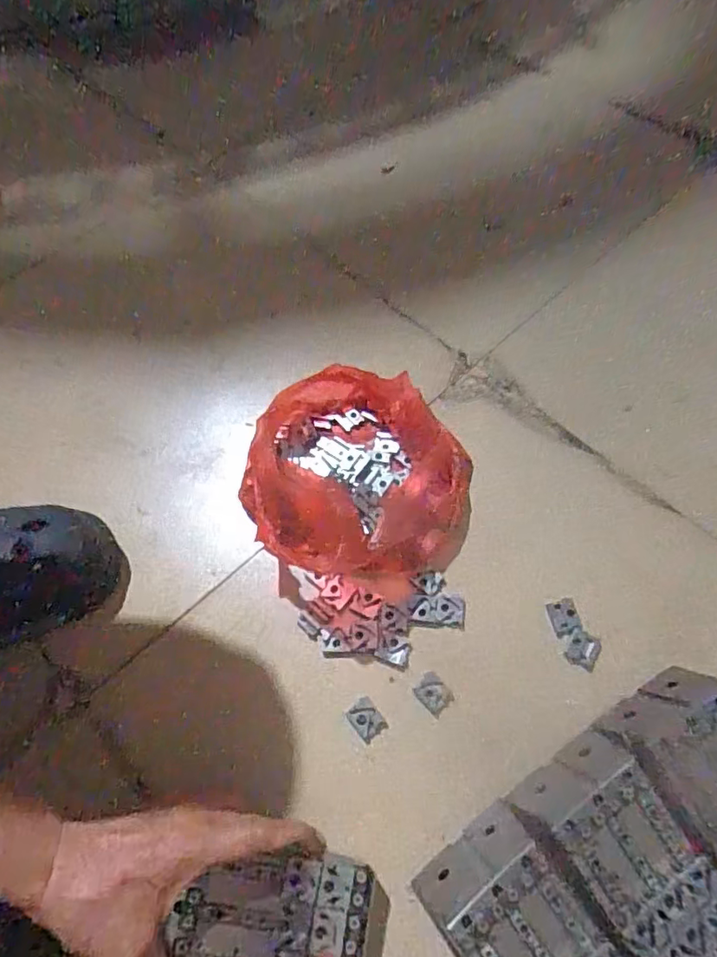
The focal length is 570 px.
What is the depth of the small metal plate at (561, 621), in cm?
48.6
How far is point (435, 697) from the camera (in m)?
0.462
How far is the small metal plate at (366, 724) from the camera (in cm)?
45.6
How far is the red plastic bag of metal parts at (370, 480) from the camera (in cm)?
52.2
